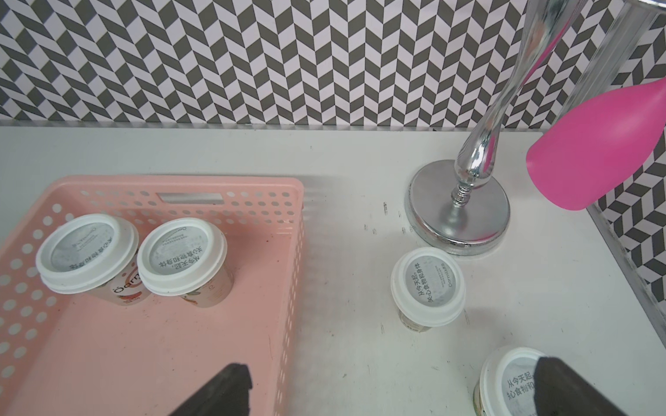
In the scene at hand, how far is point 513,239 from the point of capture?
38.0 cm

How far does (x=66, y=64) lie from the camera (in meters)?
0.475

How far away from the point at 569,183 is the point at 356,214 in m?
0.250

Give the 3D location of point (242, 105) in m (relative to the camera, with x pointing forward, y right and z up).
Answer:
(0.502, -0.142, 0.156)

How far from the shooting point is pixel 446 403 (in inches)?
10.96

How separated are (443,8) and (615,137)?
0.899ft

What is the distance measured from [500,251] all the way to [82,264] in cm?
45.5

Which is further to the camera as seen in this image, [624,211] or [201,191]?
[624,211]

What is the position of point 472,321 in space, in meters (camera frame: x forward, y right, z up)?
(0.320, 0.162, -0.123)

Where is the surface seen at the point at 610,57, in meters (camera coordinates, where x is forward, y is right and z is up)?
(0.390, 0.425, 0.218)

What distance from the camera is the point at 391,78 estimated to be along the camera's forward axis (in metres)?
0.453

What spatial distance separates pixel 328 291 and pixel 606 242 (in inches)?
15.64

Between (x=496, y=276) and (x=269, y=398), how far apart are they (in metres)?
0.287

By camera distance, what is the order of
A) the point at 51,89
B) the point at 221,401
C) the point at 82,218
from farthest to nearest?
the point at 51,89 > the point at 82,218 > the point at 221,401

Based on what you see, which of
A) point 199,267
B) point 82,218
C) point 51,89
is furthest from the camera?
point 51,89

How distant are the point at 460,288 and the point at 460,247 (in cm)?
10.7

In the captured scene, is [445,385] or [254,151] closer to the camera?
[445,385]

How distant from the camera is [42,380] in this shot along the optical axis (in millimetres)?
312

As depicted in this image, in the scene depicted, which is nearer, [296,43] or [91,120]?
[296,43]

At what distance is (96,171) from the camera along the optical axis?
469 mm

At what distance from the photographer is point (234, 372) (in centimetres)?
9.0

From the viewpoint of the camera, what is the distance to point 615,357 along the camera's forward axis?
290mm

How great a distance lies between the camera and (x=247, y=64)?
1.486 feet
